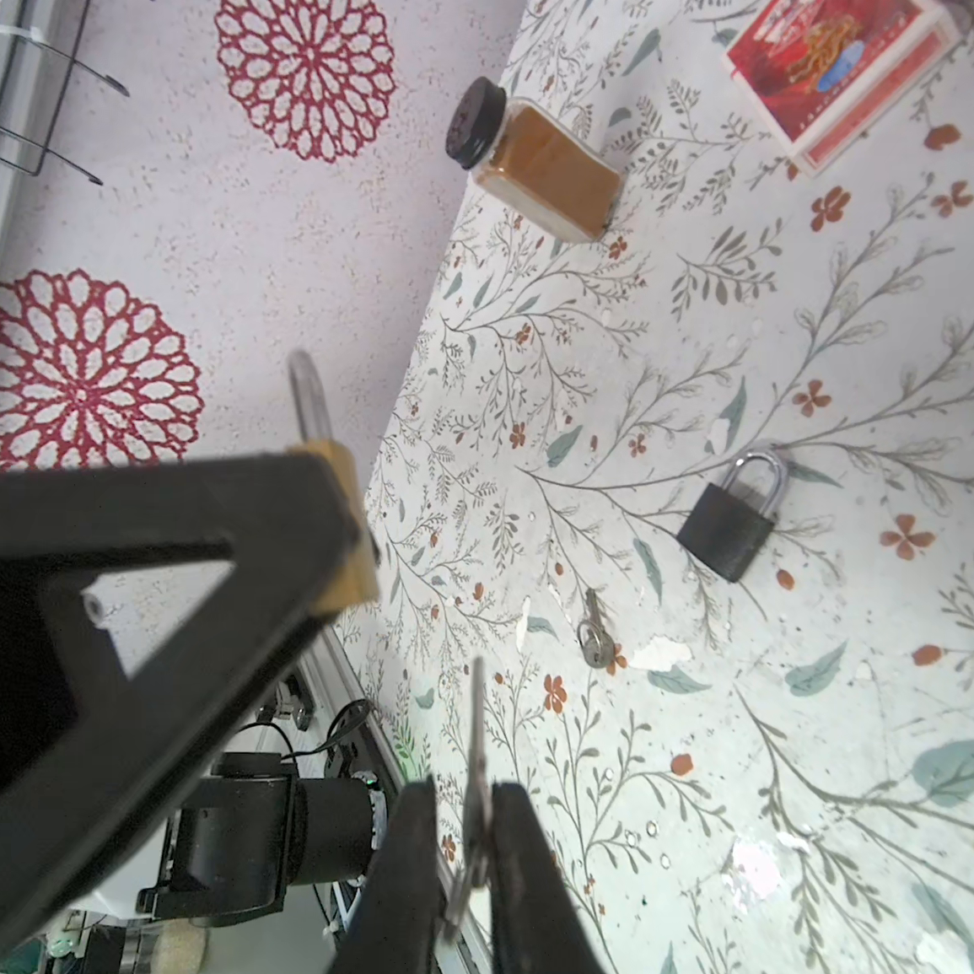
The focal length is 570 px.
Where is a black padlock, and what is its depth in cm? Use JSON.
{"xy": [725, 532], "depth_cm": 23.4}
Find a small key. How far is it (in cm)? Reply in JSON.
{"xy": [596, 641], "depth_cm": 28.6}
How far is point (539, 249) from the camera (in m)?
0.43
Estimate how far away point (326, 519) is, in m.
0.08
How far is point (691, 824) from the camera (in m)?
0.23
